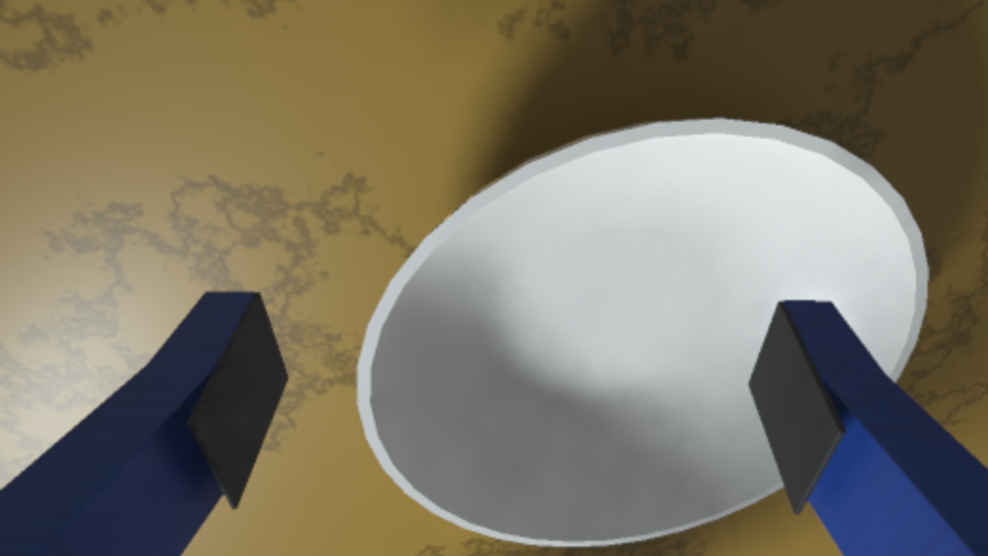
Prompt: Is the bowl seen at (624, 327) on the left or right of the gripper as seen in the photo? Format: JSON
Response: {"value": "right"}

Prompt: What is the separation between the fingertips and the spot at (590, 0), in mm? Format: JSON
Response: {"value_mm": 78}

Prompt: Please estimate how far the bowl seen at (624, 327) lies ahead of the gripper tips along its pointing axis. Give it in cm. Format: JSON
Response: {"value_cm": 5.8}

